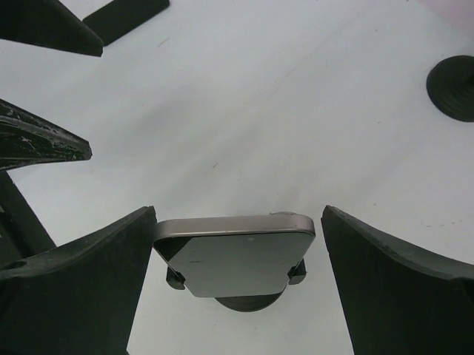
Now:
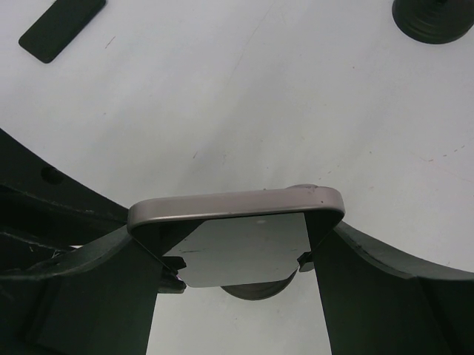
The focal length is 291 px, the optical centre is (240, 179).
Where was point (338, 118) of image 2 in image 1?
[354, 166]
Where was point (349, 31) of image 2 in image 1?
[384, 88]
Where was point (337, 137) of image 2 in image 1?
[348, 183]
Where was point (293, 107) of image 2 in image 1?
[315, 145]
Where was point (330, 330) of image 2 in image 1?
on the gripper
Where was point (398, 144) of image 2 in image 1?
[402, 204]
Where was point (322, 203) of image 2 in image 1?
moved
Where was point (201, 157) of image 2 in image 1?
[220, 168]
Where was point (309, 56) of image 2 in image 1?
[341, 102]
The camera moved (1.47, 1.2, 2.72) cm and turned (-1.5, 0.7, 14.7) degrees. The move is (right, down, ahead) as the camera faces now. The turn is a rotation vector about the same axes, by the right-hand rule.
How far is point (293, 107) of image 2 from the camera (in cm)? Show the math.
Same point in image 1: (315, 145)
Lens distortion: small
With the camera's turn undone = (315, 145) rotated by (1.5, -0.7, -14.7) degrees = (300, 120)
Parallax in y = 120 − 107 = 13 px
Pixels from centre = 120 − 179 = -59 px
Depth = (focal length × move down − pixels from centre × move ahead) / parallax = (291 × 1.2 − (-59) × 2.72) / 13 = (349.2 − (-160.48)) / 13 = 509.68 / 13 = 39.2 cm
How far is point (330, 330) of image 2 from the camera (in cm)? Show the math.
Same point in image 1: it moves with the camera, so can't triangulate
Depth by eye ≈ 11.2 cm
